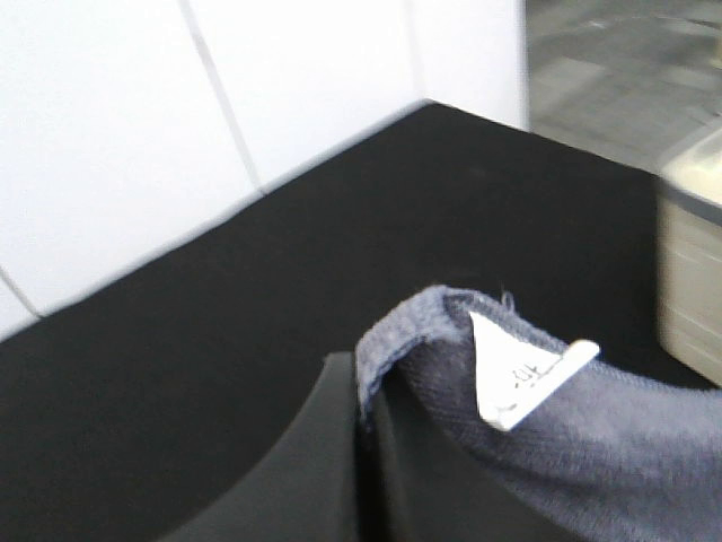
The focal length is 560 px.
Looking at this photo, is pixel (689, 288) farther from the camera than pixel (297, 285)?
No.
How distant is pixel (212, 190) from pixel (217, 55)?
Approximately 0.208 m.
Not the pixel distance, the real one: how far is pixel (689, 288) from pixel (210, 107)?
Approximately 0.664 m.
For my depth test, please say which of pixel (65, 32) and pixel (212, 190) is the farther object.
Pixel (212, 190).
Could you tell me how far apart pixel (65, 32) and pixel (470, 66) really are?
Approximately 0.752 m.
Which object has the greater depth, pixel (470, 66) or pixel (217, 55)?
Pixel (470, 66).
How far is pixel (210, 107) from where the picture was taken?
Approximately 0.838 m.
